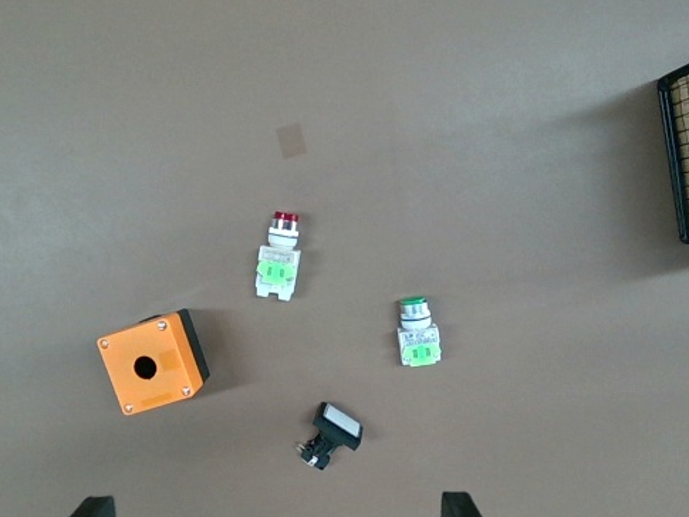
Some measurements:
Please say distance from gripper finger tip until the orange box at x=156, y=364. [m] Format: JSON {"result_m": 0.359}
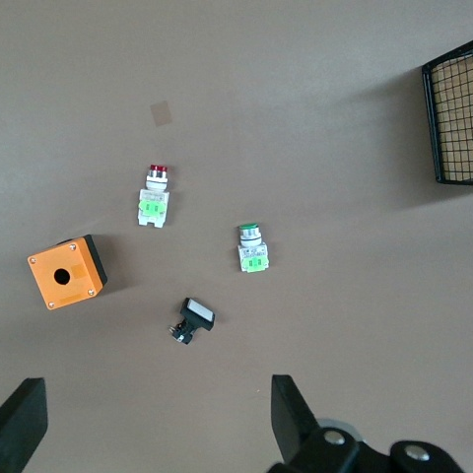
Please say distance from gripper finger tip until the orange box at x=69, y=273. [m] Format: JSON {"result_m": 0.357}
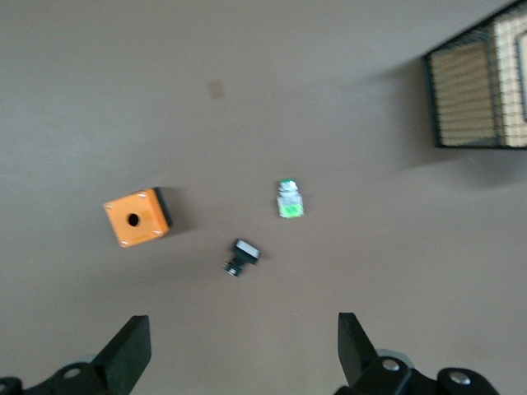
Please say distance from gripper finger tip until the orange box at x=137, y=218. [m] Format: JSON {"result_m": 0.399}
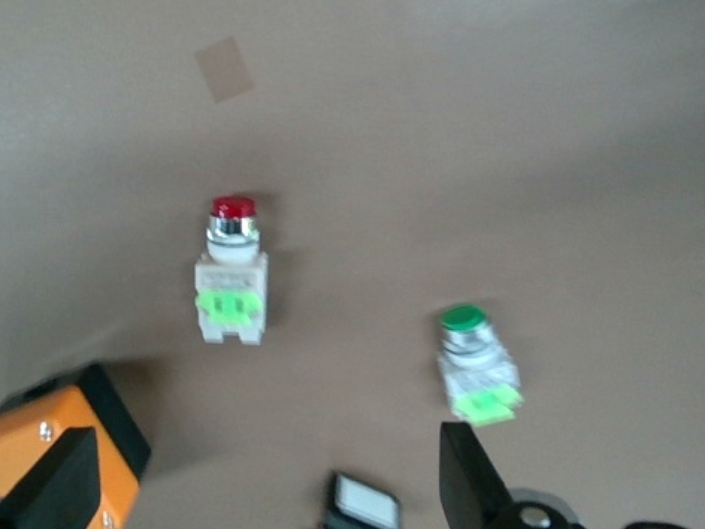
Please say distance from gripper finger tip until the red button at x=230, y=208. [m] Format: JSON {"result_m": 0.165}
